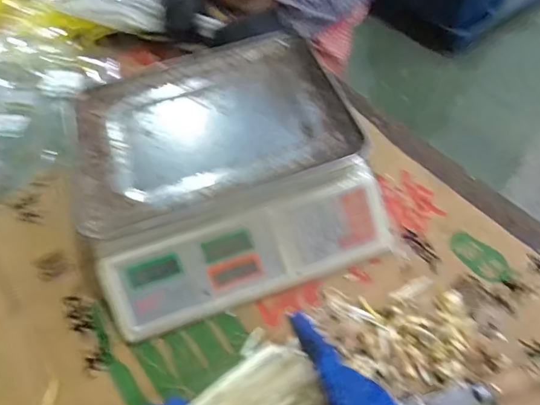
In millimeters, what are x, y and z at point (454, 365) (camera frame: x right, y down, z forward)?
(192, 170, 473)

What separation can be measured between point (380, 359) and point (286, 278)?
133 mm

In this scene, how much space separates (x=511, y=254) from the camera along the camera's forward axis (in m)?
0.552

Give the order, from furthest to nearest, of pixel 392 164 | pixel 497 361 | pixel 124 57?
1. pixel 124 57
2. pixel 392 164
3. pixel 497 361

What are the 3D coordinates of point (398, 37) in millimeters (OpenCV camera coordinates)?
(548, -705, 1881)

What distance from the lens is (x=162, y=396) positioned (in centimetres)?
49.3

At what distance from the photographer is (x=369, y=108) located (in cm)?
70.7

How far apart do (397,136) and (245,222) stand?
12.45 inches

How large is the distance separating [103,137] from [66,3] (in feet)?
1.557

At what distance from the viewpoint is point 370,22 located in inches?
77.52

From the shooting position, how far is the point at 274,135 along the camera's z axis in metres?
0.540

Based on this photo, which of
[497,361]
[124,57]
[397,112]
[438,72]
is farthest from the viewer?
[397,112]

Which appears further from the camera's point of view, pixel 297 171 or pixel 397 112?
pixel 397 112

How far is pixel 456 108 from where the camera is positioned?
1863 mm

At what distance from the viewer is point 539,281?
524mm

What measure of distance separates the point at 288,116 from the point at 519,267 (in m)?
0.334

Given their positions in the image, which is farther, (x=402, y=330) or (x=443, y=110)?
(x=443, y=110)

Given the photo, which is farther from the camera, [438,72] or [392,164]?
[438,72]

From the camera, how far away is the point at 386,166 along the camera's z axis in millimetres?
633

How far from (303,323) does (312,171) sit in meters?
0.170

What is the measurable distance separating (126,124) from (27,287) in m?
0.237

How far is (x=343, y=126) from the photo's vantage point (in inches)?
20.88

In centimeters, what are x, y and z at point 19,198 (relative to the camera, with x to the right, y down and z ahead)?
(-35.6, -0.6, 64.2)
